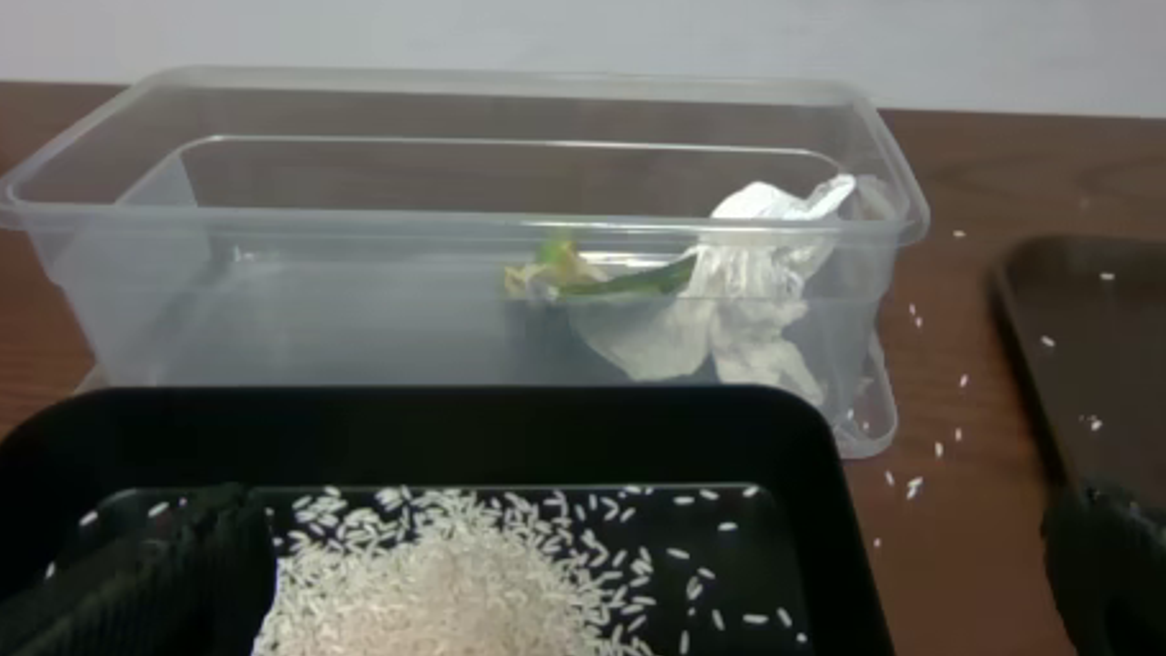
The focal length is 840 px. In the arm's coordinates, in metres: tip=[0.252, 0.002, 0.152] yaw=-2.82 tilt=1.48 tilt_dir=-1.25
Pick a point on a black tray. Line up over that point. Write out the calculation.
Black tray: at (121, 449)
Going straight down, the gripper lands: below the image
Gap right in the image ~ -0.182 m
Gap up in the image ~ 0.143 m
Image right, in the arm's axes = (cos(yaw), sin(yaw)) = (cos(-2.82), sin(-2.82)) = (-0.949, -0.316)
Image up, in the arm's axes = (-sin(yaw), cos(yaw)) = (0.316, -0.949)
Move = gap right * image right + gap up * image up = -0.182 * (-0.949, -0.316) + 0.143 * (0.316, -0.949) = (0.218, -0.078) m
Target = tip + move = (0.252, 0.002) + (0.218, -0.078) = (0.470, -0.076) m
Distance to move = sqrt(0.218**2 + (-0.078)**2) = 0.232 m
Lined up before the move (within 0.02 m)? 0.232 >= 0.02, so no
